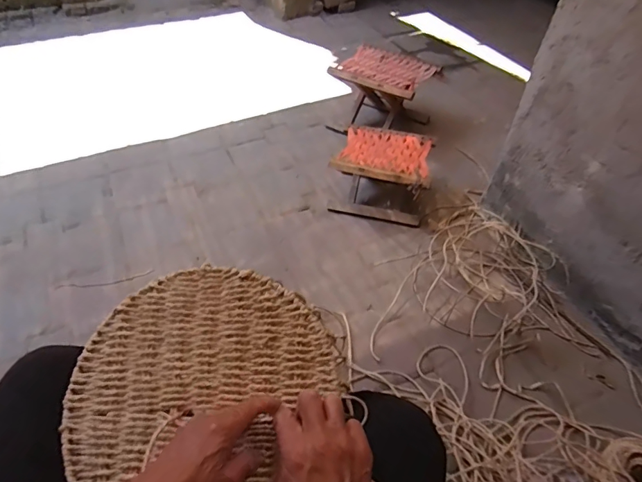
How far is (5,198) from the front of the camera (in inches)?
54.02

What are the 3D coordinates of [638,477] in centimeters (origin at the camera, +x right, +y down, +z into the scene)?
(59.2, 44.1, 84.0)

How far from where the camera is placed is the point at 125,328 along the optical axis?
1.591 ft

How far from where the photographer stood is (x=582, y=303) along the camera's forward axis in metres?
1.19

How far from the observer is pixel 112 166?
1508 millimetres

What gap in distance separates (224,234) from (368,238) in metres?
0.43

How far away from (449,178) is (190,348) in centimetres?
127.0

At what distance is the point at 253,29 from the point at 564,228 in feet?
6.28

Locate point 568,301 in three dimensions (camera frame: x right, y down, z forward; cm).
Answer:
(67.2, 16.4, 122.0)

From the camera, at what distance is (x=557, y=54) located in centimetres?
100.9

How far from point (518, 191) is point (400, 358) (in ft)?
1.94

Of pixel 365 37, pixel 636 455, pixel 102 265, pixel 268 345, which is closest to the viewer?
pixel 268 345

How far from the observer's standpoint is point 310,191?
1458 millimetres

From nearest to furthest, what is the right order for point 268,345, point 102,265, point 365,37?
point 268,345, point 102,265, point 365,37

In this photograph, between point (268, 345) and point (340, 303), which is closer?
point (268, 345)

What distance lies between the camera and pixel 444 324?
113.0cm

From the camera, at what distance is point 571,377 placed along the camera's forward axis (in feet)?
3.48

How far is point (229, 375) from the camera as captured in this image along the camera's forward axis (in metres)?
0.46

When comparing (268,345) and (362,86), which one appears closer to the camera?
(268,345)

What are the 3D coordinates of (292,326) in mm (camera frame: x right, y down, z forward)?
(-31, 92, 477)

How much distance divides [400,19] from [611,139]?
6.584 feet

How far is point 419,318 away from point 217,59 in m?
1.81
